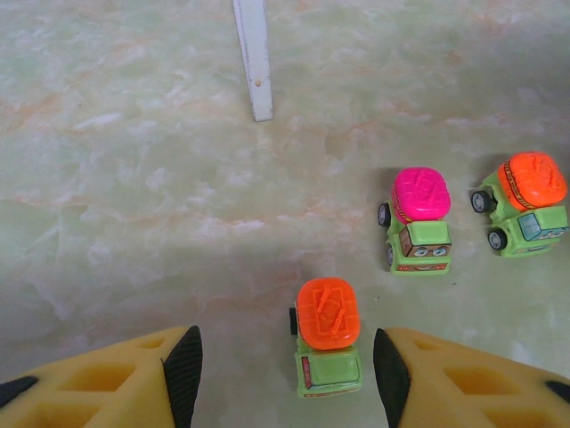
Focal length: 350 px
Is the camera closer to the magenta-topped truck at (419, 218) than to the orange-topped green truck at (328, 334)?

No.

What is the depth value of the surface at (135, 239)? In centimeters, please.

19 cm.

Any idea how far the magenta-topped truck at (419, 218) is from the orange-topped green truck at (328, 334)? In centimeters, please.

7 cm.

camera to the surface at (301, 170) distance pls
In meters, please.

0.21 m.

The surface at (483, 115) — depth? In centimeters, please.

23 cm.

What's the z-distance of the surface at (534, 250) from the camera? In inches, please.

7 in.

